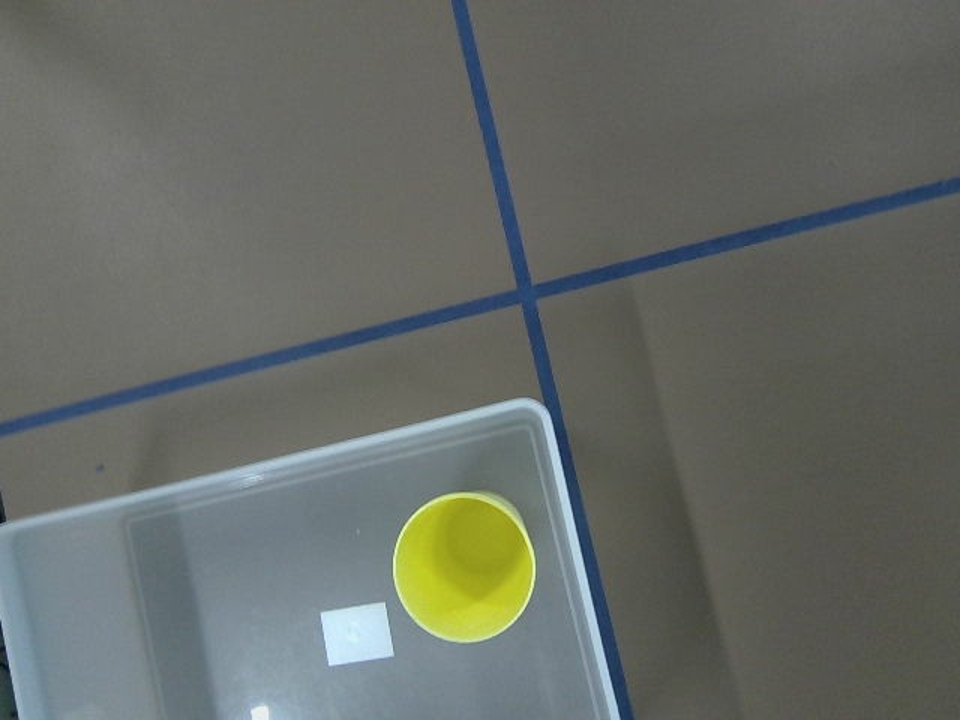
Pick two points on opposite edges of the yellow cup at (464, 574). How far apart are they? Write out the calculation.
Real size ≈ 9.2 cm
Edge pixels: (464, 492), (464, 642)
Apparent size = 642 − 492 = 150 px
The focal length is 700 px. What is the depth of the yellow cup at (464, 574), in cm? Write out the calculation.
Distance = focal length × real size ÷ apparent size = 700 × 9.2 ÷ 150 = 42.9 cm
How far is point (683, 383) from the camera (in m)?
0.46
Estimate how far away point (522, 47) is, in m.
0.49
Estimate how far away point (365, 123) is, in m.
0.50
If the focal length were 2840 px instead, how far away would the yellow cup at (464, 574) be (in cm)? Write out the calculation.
Distance = focal length × real size ÷ apparent size = 2840 × 9.2 ÷ 150 = 174.2 cm
